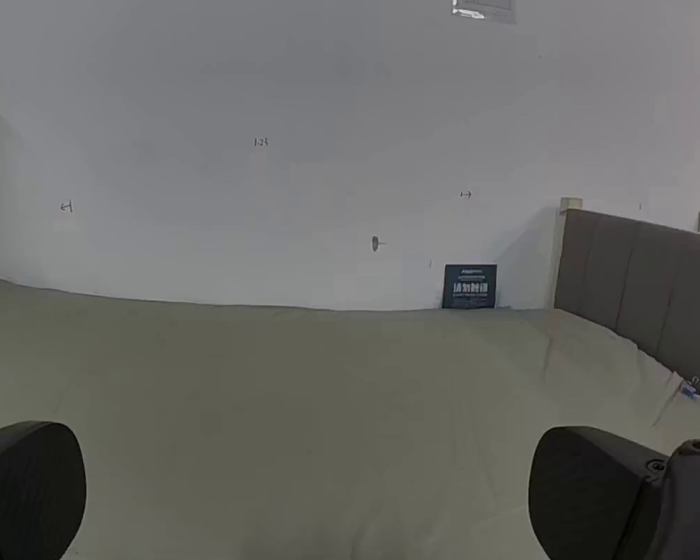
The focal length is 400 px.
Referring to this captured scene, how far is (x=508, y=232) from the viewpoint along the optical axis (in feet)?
3.894

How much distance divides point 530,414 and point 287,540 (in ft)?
1.409

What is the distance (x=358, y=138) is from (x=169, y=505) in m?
0.981

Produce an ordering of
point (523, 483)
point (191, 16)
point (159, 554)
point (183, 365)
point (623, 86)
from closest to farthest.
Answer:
point (159, 554) → point (523, 483) → point (183, 365) → point (191, 16) → point (623, 86)

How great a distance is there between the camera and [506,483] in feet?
1.511

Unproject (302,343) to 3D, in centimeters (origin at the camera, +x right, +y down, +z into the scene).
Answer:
(-10.2, 14.0, 86.9)

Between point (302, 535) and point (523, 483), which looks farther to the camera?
point (523, 483)

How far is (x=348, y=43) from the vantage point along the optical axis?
999 mm

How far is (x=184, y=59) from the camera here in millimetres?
962

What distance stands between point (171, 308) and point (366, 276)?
1.847ft

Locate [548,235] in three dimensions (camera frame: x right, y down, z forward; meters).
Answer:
(0.647, -0.131, 1.198)

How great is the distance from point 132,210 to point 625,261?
1.351 meters

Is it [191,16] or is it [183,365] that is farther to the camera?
[191,16]

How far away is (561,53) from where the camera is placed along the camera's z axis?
1.053 m

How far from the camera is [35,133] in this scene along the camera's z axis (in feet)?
3.142

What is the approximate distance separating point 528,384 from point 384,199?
65.2cm

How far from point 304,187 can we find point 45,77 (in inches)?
37.29

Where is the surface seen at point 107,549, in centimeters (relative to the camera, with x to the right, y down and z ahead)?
(-24.1, 29.3, 30.8)

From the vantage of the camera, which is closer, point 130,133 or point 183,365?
point 183,365

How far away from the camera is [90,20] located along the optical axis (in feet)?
2.899

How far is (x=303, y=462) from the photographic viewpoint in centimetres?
50.1

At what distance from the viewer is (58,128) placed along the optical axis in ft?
3.170

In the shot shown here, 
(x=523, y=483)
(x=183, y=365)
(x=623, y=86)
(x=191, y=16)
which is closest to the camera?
(x=523, y=483)
